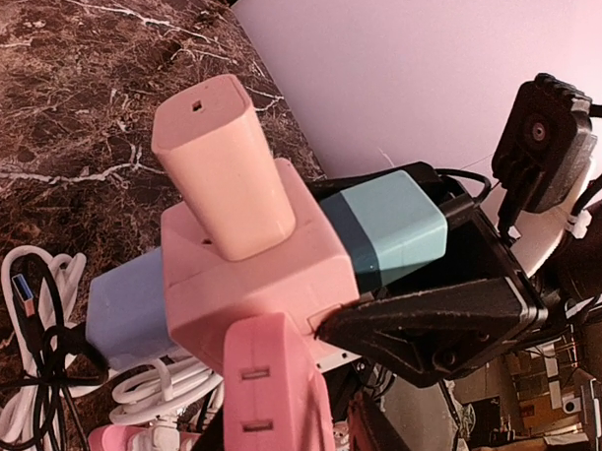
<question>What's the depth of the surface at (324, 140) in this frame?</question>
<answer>71.3 cm</answer>
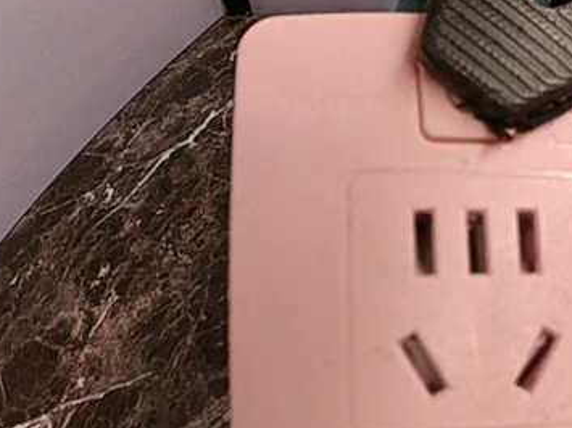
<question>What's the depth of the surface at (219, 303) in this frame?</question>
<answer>40.1 cm</answer>
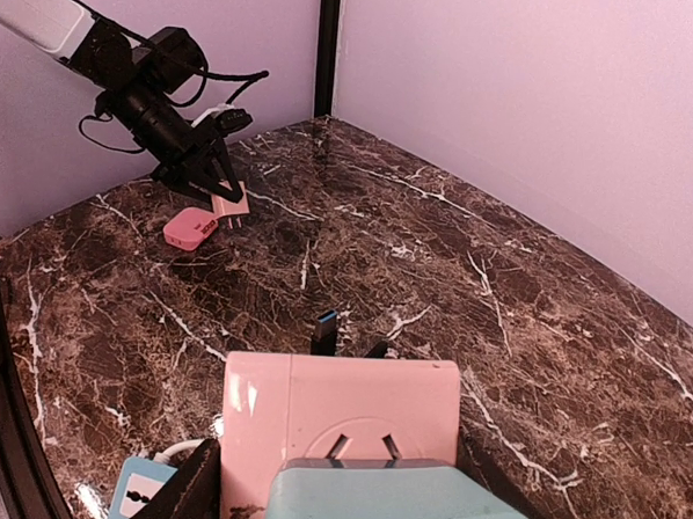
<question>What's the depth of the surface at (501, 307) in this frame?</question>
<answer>44.6 cm</answer>
